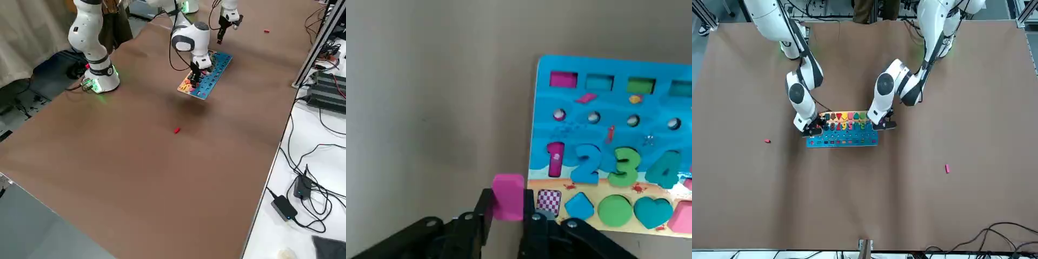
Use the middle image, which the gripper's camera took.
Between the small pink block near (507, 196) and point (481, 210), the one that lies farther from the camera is the small pink block near (507, 196).
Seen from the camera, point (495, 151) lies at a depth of 0.215 m.
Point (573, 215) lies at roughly 0.219 m from the camera.
